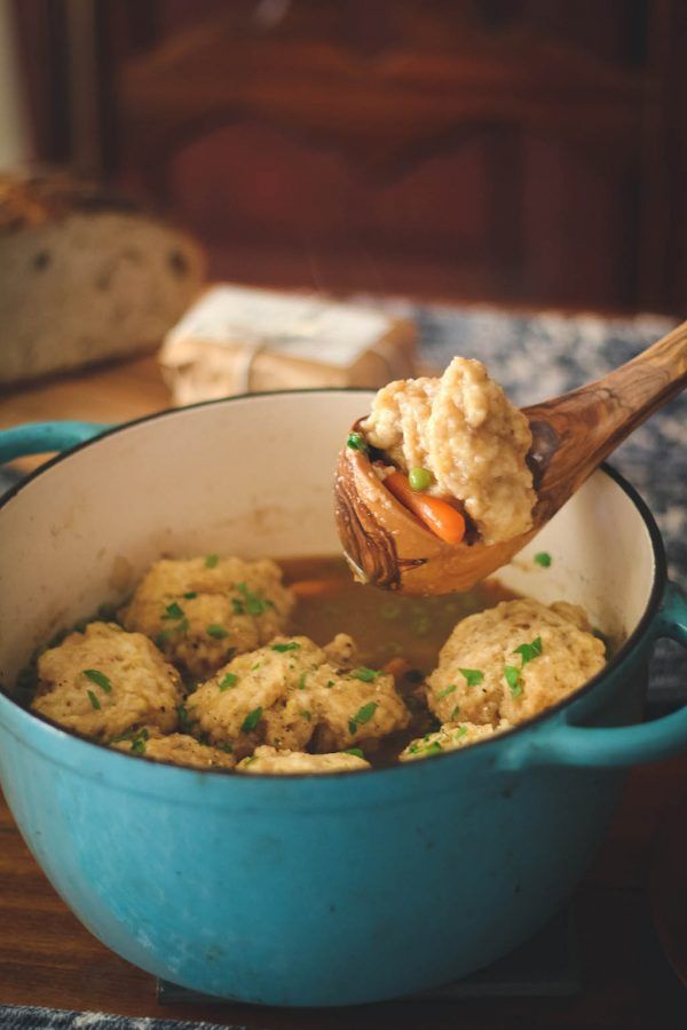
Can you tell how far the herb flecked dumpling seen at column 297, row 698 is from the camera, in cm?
58
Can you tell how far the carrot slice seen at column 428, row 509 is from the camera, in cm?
57
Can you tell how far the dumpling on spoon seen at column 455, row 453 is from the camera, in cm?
56
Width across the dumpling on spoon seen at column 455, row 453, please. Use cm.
6
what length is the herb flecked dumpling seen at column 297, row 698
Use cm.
7
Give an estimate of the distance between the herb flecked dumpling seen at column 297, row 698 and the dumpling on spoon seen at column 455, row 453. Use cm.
10
